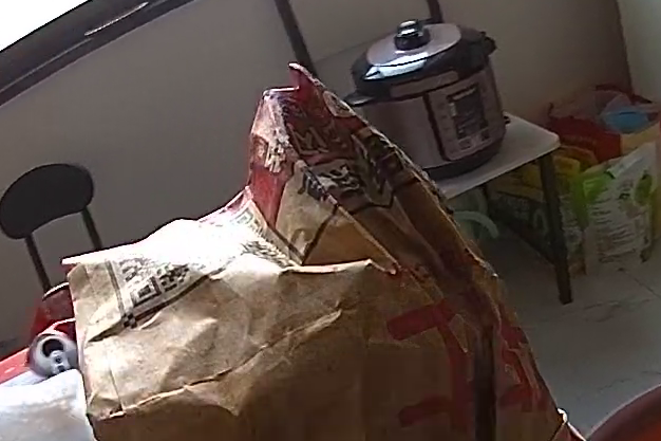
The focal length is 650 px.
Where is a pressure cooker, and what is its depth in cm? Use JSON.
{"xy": [427, 92], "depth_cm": 111.6}
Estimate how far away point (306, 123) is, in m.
0.117
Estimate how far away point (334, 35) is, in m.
1.382
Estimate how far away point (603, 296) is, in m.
1.480
